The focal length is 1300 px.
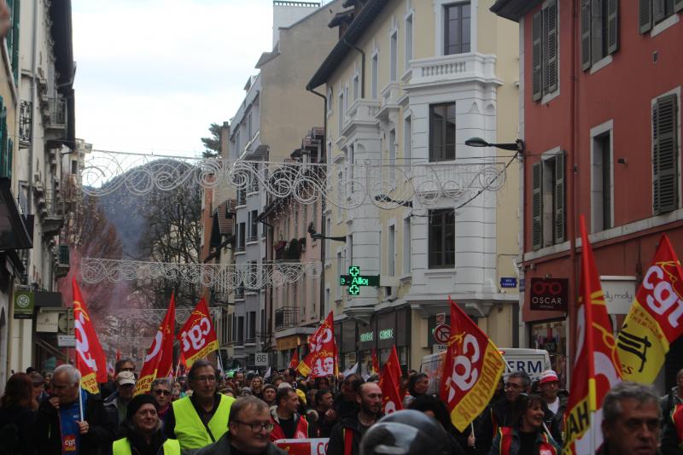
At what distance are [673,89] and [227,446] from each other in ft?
46.9

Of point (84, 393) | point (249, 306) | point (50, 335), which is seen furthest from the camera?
point (249, 306)

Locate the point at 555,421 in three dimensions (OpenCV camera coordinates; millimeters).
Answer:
(2050, 1858, 12445)

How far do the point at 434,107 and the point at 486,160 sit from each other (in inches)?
97.8

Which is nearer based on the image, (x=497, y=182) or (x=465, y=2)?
(x=497, y=182)

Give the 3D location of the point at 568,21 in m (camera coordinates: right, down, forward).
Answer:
(4.33, -3.93, 24.83)

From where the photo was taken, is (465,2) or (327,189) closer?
(327,189)

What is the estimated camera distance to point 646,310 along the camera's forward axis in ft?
32.6

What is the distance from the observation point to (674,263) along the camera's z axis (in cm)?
1083

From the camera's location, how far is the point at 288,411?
12.8m

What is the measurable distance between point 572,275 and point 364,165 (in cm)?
548

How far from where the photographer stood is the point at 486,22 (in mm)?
36250

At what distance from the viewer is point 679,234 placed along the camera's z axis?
765 inches

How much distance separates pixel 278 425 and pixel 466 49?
25.3 m

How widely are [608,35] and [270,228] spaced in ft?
158

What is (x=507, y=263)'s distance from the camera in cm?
3619

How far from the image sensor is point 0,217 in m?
15.9

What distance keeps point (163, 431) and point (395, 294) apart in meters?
30.3

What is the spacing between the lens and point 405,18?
39.3 m

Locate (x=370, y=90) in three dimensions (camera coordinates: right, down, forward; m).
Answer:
(1.01, -4.70, 44.38)

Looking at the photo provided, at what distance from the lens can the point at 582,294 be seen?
6.65 m

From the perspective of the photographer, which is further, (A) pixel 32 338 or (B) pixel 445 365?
(A) pixel 32 338

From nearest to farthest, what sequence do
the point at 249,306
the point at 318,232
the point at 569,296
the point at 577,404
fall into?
the point at 577,404
the point at 569,296
the point at 318,232
the point at 249,306
